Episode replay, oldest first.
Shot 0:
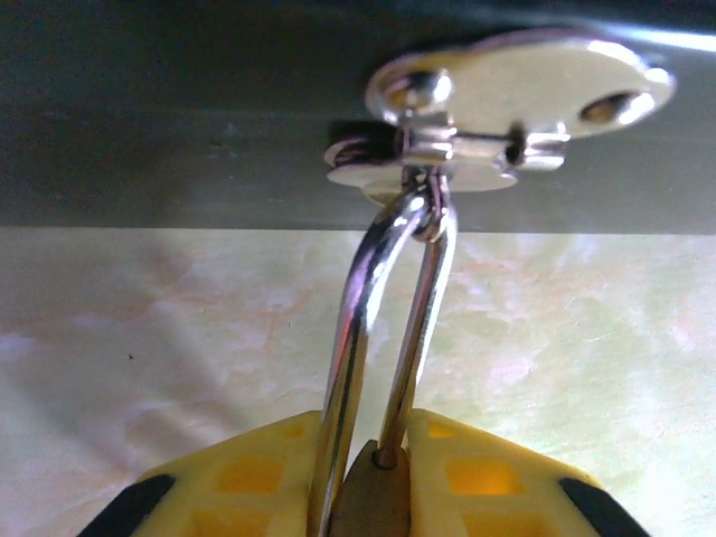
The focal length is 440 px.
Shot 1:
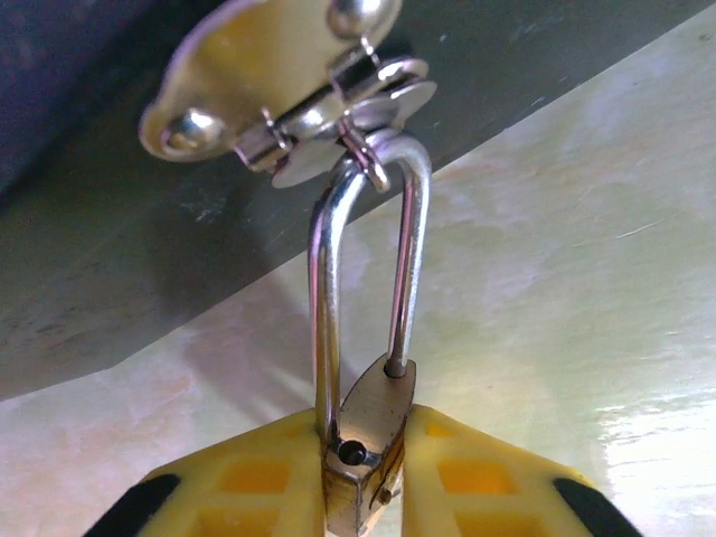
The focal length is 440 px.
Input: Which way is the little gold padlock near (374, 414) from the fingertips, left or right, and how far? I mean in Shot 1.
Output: right 0.2 centimeters
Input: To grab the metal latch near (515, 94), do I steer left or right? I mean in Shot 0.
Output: right
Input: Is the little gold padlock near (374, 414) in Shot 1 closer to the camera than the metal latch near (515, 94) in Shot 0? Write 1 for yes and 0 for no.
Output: 0
